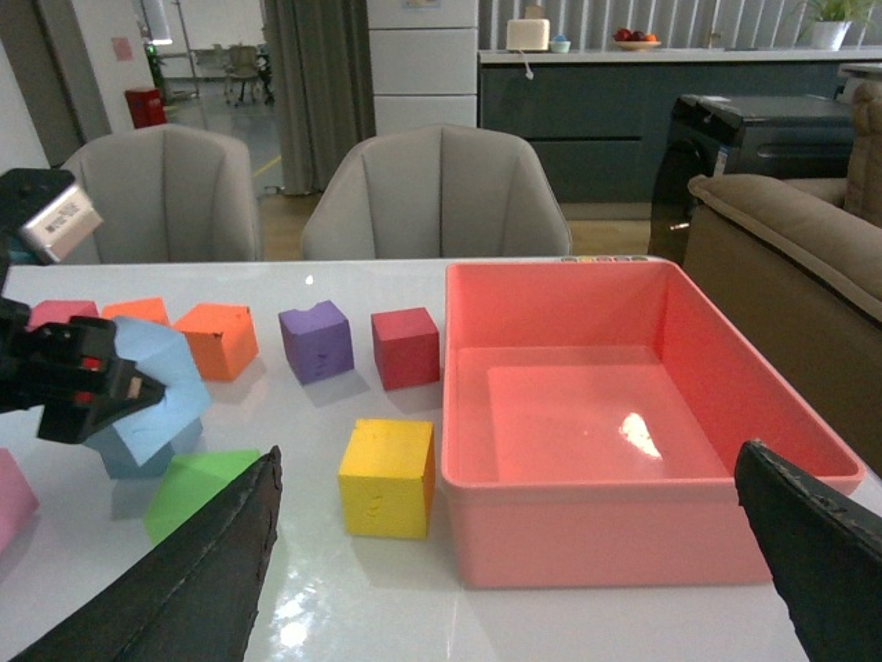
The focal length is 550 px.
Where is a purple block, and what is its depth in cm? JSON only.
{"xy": [317, 337], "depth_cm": 56.2}
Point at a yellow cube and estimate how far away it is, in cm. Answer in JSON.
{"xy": [387, 468], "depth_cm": 38.1}
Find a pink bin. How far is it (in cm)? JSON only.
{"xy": [604, 393], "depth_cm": 55.6}
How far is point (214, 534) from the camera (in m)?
0.077
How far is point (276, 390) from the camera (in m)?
0.577
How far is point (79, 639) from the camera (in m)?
0.061
